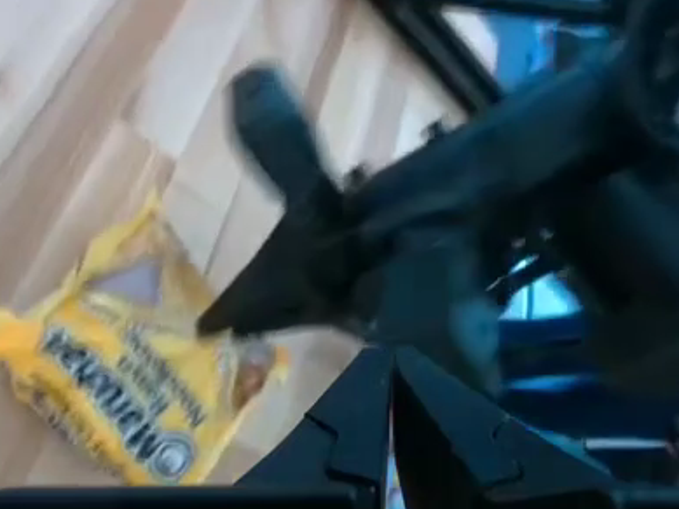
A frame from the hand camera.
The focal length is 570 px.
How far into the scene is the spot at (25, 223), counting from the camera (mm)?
Approximately 286 mm
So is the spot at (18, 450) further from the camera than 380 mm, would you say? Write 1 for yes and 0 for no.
0
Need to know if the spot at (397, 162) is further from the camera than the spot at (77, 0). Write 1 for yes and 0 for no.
0
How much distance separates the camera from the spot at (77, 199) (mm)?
Approximately 310 mm
